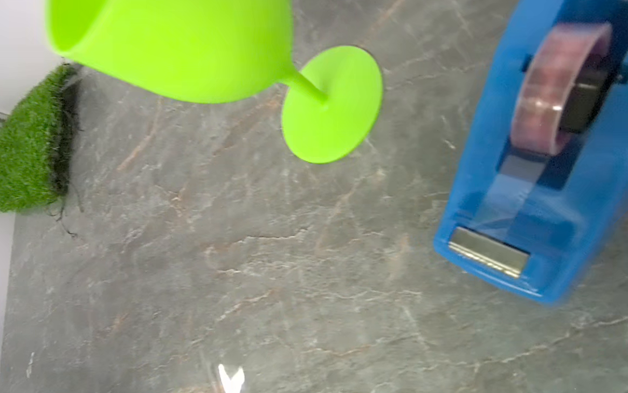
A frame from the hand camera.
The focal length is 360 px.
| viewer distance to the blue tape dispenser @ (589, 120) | 14.9 centimeters |
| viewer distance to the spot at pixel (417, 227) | 21.4 centimeters |
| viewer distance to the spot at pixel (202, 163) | 31.9 centimeters |
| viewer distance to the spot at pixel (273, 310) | 25.0 centimeters |
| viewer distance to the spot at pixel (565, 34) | 14.6 centimeters |
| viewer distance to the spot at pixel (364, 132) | 24.0 centimeters |
